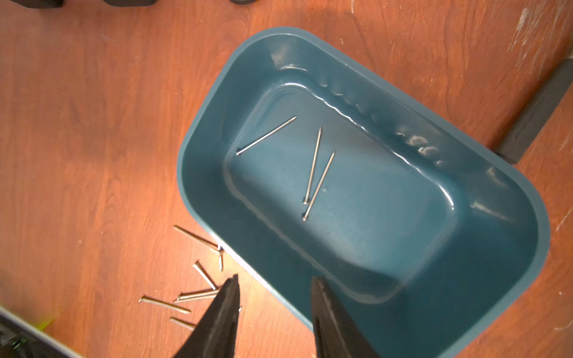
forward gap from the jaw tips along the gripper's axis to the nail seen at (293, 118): 15.0 centimeters
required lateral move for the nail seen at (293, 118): right
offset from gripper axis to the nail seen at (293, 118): right by 1.3 centimeters; up by 4.6 centimeters
